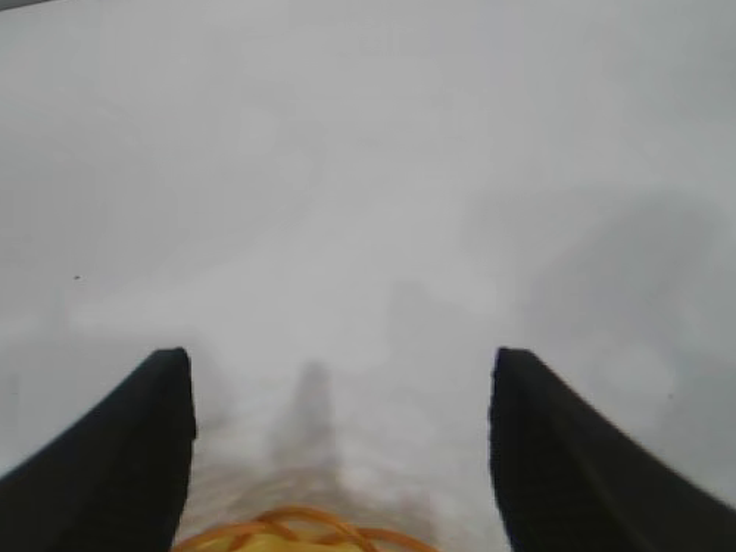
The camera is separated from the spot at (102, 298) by 30 centimeters.
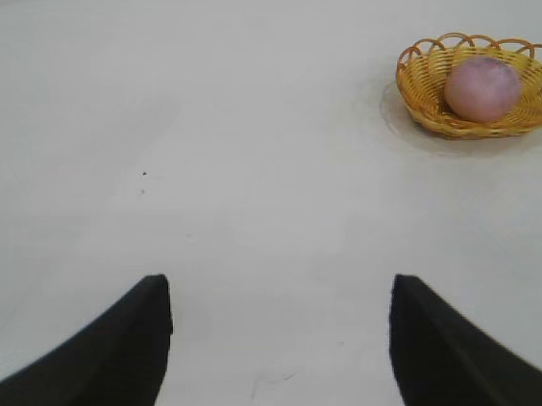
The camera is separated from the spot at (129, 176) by 37 centimeters.
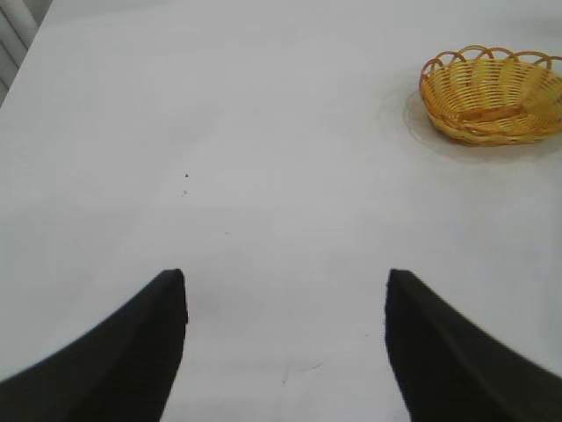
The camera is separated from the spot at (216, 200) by 35 centimeters.
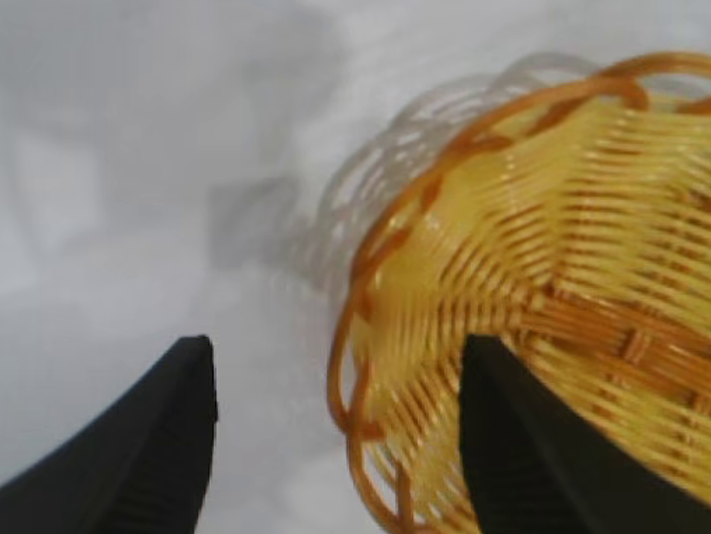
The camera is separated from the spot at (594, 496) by 8 centimeters.
